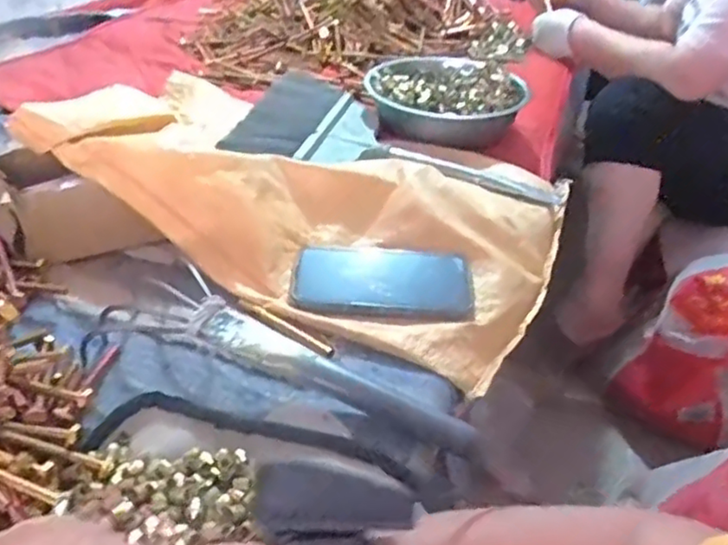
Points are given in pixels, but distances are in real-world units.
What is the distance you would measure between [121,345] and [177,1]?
1084mm

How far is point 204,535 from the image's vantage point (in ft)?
1.269

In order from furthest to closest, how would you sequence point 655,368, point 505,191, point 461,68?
point 655,368 > point 461,68 > point 505,191

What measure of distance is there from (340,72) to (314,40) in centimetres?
10.2

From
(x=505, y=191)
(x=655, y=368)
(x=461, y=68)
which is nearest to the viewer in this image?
(x=505, y=191)

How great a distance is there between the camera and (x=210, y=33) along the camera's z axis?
1.152m

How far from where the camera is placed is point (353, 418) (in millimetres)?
486

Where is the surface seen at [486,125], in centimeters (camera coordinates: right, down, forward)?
(14.9, -18.0, 81.2)

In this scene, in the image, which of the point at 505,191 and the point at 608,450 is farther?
the point at 608,450

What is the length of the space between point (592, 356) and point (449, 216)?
25.62 inches

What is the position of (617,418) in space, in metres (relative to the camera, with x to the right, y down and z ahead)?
(0.455, 0.262, 1.177)

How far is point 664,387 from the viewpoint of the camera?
110.9 centimetres

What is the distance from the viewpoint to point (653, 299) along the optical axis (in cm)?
115.3

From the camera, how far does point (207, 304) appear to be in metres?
0.509

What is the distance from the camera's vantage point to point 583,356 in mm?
1190

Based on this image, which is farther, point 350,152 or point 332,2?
point 332,2

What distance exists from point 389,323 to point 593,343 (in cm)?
73.6

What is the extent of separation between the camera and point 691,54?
1.029 meters

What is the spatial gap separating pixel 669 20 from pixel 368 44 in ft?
1.810

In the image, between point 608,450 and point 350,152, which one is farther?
point 608,450

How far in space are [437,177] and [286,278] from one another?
0.653 ft

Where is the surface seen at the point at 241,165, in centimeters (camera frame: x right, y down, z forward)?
(-11.4, -10.0, 62.9)

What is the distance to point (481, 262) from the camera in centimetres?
64.1
